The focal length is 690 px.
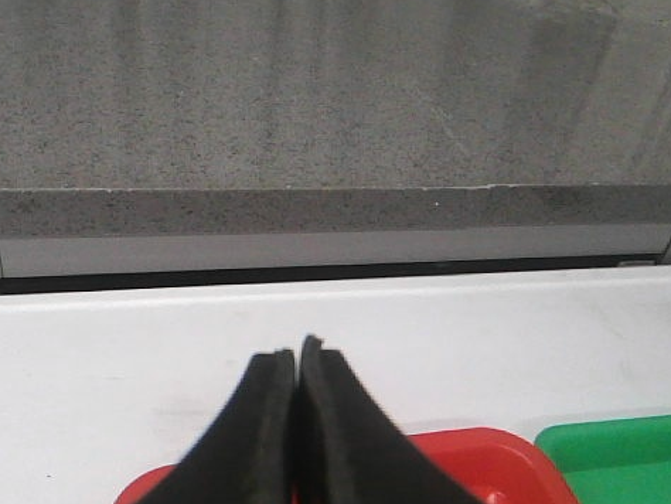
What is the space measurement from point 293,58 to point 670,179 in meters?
0.369

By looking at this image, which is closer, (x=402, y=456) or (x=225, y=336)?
(x=402, y=456)

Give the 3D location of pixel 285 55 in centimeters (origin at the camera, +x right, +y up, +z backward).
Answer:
(-5.2, 20.4, -71.5)

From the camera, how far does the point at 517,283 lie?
0.627m

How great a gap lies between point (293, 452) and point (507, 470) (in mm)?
369

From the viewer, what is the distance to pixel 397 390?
50.6cm

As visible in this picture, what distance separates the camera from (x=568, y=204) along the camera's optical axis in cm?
59.6

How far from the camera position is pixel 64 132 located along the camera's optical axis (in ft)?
1.739

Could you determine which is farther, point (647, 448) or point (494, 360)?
point (494, 360)

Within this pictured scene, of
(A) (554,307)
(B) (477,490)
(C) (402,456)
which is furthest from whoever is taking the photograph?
(A) (554,307)

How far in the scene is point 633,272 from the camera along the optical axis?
665 millimetres

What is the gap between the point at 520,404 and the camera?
512mm

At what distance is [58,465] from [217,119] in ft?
0.989

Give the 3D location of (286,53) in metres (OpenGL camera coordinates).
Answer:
(-0.051, 0.208, -0.719)

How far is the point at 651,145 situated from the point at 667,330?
6.92 inches

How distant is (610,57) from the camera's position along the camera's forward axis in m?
0.847

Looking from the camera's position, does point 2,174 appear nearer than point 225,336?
Yes

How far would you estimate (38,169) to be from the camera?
0.486m

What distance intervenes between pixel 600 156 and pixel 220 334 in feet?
1.213

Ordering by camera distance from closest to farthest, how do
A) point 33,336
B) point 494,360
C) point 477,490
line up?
point 477,490, point 33,336, point 494,360

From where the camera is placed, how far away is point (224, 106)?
1.980 feet

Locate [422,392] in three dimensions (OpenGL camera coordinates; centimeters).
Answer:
(6.2, -10.1, -50.6)

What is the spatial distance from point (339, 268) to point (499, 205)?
142mm
